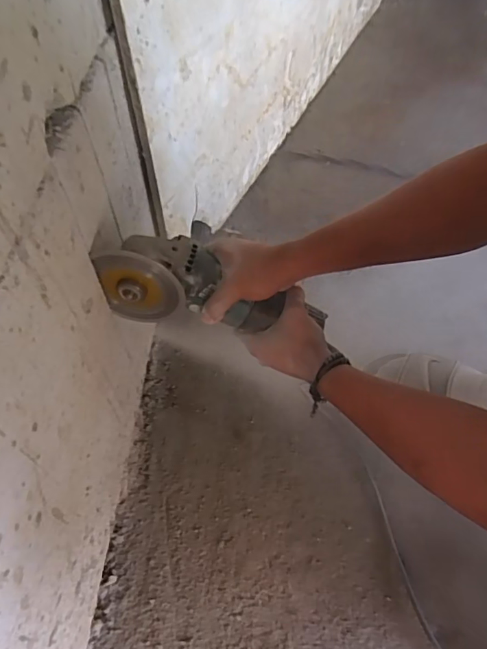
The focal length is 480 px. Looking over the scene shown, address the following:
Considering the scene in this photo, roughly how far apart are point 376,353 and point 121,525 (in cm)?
43.5

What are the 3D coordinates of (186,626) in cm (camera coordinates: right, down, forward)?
(-6.2, 33.2, 50.4)

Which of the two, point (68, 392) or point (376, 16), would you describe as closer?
point (68, 392)

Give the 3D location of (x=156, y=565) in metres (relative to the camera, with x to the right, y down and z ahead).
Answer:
(-0.101, 0.282, 0.542)

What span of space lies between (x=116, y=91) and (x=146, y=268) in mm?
204

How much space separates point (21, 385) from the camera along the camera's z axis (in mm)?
345

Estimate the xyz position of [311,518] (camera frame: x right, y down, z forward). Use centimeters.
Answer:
(8.5, 24.1, 56.9)

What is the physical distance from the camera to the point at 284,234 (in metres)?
0.879

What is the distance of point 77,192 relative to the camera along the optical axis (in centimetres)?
43.0

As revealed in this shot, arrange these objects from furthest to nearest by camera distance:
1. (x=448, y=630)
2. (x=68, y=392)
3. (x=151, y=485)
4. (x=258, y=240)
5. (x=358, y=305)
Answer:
(x=258, y=240) > (x=358, y=305) > (x=151, y=485) > (x=448, y=630) > (x=68, y=392)

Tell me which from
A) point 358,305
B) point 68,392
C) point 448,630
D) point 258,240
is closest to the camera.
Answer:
point 68,392

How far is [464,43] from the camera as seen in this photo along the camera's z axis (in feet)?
4.270

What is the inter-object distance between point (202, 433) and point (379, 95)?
902 millimetres

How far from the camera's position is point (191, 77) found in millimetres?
632

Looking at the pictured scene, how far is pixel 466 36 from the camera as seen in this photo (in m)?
1.300

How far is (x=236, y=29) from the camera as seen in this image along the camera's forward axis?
700 millimetres

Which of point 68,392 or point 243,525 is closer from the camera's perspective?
point 68,392

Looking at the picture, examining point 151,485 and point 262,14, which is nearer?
point 151,485

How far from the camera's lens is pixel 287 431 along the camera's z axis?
25.23 inches

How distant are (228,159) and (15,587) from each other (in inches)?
25.85

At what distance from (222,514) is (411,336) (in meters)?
0.393

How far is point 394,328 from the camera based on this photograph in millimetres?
740

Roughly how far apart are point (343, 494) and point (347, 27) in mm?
1104
